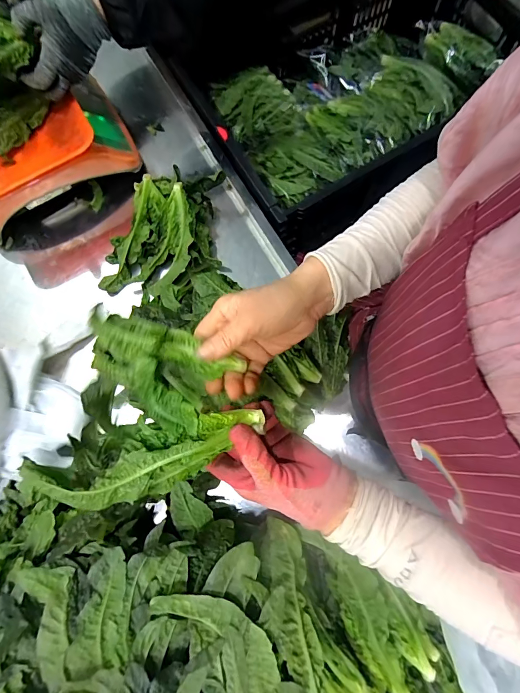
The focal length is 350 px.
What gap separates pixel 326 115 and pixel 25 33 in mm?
462

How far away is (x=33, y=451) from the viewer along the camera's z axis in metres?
0.480

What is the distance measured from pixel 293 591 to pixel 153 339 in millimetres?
308

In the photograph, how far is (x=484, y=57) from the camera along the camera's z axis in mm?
613

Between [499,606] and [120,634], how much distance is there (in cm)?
34.4

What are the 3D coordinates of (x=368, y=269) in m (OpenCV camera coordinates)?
(0.107, -0.076, 0.350)

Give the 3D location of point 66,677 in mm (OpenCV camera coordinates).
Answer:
(-178, 306, 327)

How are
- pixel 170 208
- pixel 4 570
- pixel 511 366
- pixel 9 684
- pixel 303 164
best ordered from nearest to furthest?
pixel 511 366, pixel 9 684, pixel 4 570, pixel 170 208, pixel 303 164

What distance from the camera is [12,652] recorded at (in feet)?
1.113

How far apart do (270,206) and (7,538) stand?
0.584m

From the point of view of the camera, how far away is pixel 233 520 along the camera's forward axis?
448mm

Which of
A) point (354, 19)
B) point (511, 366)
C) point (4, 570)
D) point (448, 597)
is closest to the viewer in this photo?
point (511, 366)

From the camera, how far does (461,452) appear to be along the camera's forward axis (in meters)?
0.240

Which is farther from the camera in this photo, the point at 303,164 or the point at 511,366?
the point at 303,164

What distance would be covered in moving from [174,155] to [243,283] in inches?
13.33

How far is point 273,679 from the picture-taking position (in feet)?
1.097

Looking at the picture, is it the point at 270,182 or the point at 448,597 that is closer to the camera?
the point at 448,597

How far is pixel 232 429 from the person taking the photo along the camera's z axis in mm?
306

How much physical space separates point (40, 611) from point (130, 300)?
16.56 inches

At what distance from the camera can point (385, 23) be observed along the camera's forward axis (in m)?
0.776

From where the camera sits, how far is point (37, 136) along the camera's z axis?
516 mm

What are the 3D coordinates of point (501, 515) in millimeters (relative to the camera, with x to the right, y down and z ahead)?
(148, 104, 217)

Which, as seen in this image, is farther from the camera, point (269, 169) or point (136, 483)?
point (269, 169)
